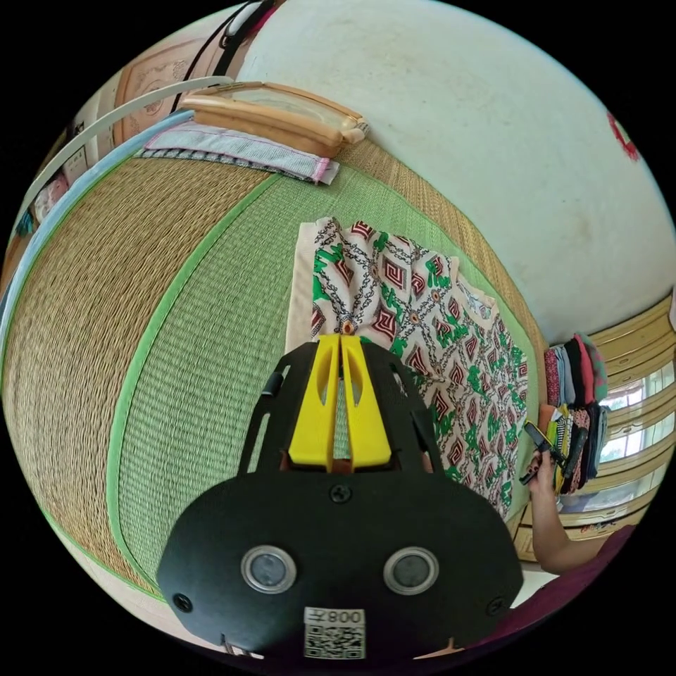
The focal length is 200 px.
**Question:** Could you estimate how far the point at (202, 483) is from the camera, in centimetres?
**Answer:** 13.0 cm

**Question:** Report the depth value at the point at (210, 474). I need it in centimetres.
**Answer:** 13.9 cm

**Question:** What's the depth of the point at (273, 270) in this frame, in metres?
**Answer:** 0.207 m

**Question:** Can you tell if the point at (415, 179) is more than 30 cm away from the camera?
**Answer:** yes

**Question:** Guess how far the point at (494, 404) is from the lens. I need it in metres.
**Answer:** 0.343 m

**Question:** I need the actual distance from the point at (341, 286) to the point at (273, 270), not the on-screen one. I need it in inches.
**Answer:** 3.2 in

